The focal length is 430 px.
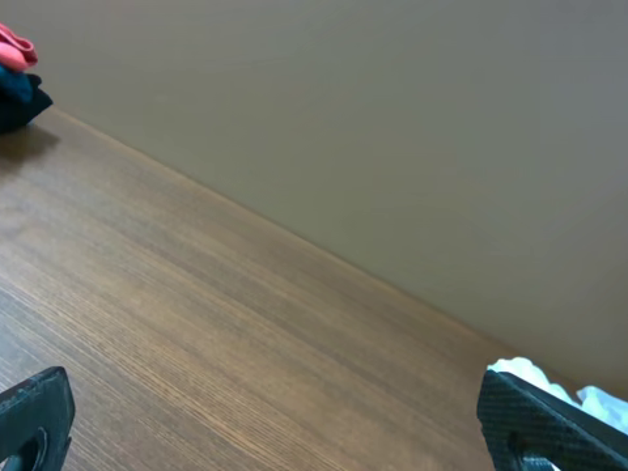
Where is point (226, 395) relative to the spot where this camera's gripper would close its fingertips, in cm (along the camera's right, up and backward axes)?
(-6.2, -9.1, -23.4)

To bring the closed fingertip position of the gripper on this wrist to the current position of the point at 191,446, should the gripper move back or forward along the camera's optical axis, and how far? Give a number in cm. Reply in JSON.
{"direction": "forward", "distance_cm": 18.4}

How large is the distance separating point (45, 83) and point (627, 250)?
91.5 centimetres

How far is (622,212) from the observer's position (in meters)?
0.519

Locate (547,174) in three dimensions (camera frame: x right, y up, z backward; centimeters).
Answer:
(28.1, 7.4, -53.0)

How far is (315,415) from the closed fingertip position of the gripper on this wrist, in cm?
28.0

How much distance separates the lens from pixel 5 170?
473 millimetres

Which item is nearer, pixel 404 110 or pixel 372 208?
pixel 404 110

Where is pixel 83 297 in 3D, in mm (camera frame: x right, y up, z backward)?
(-199, -54, -352)

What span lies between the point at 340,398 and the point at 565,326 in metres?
0.372

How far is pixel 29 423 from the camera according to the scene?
0.244 feet

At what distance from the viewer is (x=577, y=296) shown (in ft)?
1.860

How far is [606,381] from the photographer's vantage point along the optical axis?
592 mm

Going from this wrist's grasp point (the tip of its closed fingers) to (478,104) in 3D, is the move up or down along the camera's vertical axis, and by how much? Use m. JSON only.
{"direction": "up", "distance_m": 0.194}

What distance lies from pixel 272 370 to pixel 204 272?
146 mm

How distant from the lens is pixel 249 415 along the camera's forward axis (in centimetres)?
32.2

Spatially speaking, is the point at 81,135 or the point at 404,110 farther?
the point at 81,135

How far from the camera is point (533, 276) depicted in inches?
22.67

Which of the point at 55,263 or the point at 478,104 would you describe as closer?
the point at 55,263

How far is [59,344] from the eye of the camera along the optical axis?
0.988 ft

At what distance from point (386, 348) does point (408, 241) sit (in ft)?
0.598

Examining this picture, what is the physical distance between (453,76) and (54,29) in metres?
0.639

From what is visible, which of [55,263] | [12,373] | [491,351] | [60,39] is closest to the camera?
[12,373]

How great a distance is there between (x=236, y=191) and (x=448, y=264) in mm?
334

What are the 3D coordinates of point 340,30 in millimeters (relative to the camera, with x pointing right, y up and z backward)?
(34, 262, -544)

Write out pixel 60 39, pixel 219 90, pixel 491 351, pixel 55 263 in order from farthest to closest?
pixel 60 39 > pixel 219 90 > pixel 491 351 > pixel 55 263

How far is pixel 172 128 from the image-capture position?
66.4 centimetres
